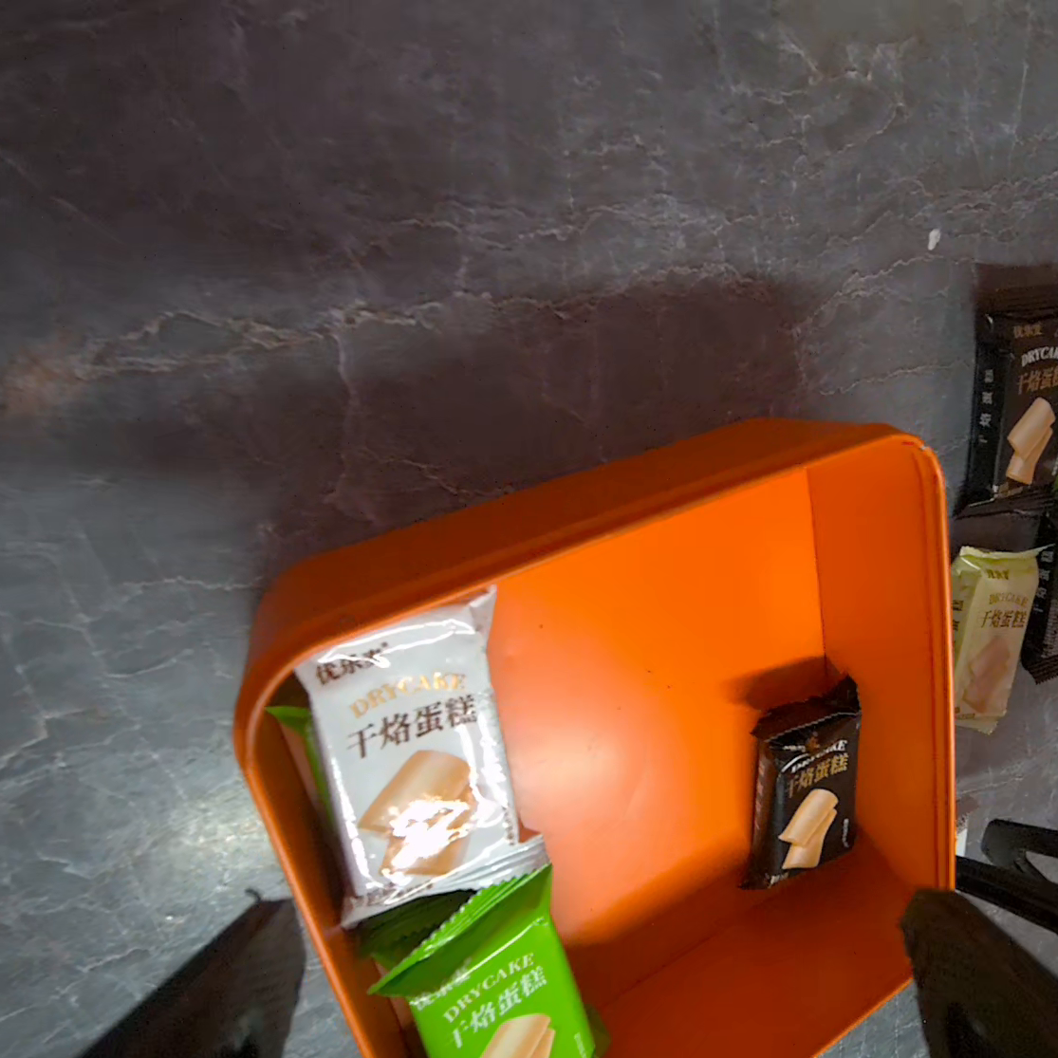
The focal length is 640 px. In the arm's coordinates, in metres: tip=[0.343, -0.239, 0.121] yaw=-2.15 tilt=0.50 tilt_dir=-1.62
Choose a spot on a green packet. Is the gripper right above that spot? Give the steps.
Green packet: pixel (500, 1016)
Spot straight below the gripper: (480, 718)
Error right in the image ≈ 0.002 m
Error up in the image ≈ -0.088 m
Image right, in the arm's axes = (cos(yaw), sin(yaw)) = (cos(-2.15), sin(-2.15)) = (-0.547, -0.837)
Image up, in the arm's axes = (-sin(yaw), cos(yaw)) = (0.837, -0.547)
Move = error right * image right + error up * image up = 0.002 * (-0.547, -0.837) + (-0.088) * (0.837, -0.547) = (-0.075, 0.046) m
New position = tip + move = (0.343, -0.239) + (-0.075, 0.046) = (0.268, -0.193) m
Length of the move = sqrt((-0.075)^2 + 0.046^2) = 0.088 m
Lined up (within 0.02 m)? 0.088 >= 0.02, so no
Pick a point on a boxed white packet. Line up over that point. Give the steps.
Boxed white packet: pixel (417, 760)
Spot straight below the gripper: (480, 718)
Error right in the image ≈ -0.016 m
Error up in the image ≈ -0.009 m
Image right, in the arm's axes = (cos(yaw), sin(yaw)) = (cos(-2.15), sin(-2.15)) = (-0.547, -0.837)
Image up, in the arm's axes = (-sin(yaw), cos(yaw)) = (0.837, -0.547)
Move = error right * image right + error up * image up = -0.016 * (-0.547, -0.837) + (-0.009) * (0.837, -0.547) = (0.001, 0.018) m
New position = tip + move = (0.343, -0.239) + (0.001, 0.018) = (0.344, -0.221) m
Length of the move = sqrt(0.001^2 + 0.018^2) = 0.018 m
Lined up to begin with (within 0.02 m)? 0.018 < 0.02, so yes
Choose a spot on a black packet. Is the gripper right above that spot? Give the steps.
Black packet: pixel (806, 788)
Spot straight below the gripper: (480, 718)
Error right in the image ≈ 0.123 m
Error up in the image ≈ -0.059 m
Image right, in the arm's axes = (cos(yaw), sin(yaw)) = (cos(-2.15), sin(-2.15)) = (-0.547, -0.837)
Image up, in the arm's axes = (-sin(yaw), cos(yaw)) = (0.837, -0.547)
Move = error right * image right + error up * image up = 0.123 * (-0.547, -0.837) + (-0.059) * (0.837, -0.547) = (-0.117, -0.071) m
New position = tip + move = (0.343, -0.239) + (-0.117, -0.071) = (0.226, -0.310) m
Length of the move = sqrt((-0.117)^2 + (-0.071)^2) = 0.137 m
Lined up (within 0.02 m)? 0.137 >= 0.02, so no
